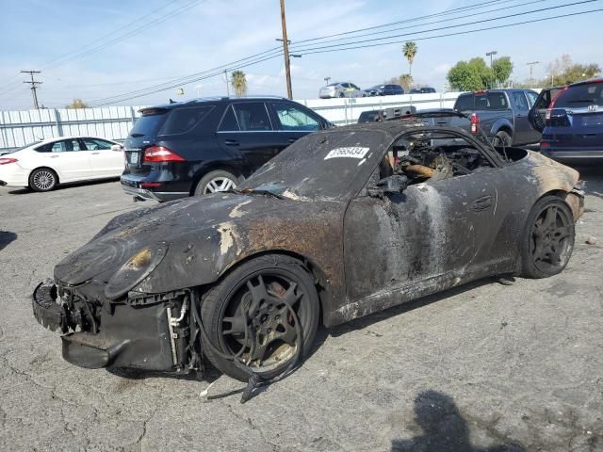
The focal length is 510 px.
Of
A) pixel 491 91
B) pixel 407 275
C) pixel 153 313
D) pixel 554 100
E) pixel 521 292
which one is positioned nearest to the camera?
pixel 153 313

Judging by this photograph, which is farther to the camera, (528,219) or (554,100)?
(554,100)

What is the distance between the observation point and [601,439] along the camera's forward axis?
2.49m

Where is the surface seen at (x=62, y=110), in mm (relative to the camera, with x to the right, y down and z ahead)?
(-9969, -4817, 21312)

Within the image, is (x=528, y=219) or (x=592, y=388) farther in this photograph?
(x=528, y=219)

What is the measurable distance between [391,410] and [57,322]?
2031mm

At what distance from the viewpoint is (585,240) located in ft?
19.0

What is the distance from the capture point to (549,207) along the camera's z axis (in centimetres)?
464

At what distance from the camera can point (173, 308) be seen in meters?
2.90

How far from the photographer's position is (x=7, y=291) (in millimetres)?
5250

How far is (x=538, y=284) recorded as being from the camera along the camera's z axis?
4562mm

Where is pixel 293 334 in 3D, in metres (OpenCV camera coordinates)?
(-0.05, 0.70, 3.26)

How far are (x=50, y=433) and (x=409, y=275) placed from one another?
2.47 metres

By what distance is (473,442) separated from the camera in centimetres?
252

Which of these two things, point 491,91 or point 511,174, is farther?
point 491,91

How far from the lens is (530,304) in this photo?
4152mm

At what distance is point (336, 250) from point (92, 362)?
5.31 ft

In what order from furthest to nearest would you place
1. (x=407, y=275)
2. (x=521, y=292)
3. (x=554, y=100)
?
1. (x=554, y=100)
2. (x=521, y=292)
3. (x=407, y=275)

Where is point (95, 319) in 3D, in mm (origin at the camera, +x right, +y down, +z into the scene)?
(-1216, 554, 3016)

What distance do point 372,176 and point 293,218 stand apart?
78cm

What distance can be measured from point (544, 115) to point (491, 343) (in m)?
7.89

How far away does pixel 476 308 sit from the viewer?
4.15 meters

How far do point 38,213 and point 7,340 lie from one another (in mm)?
6924
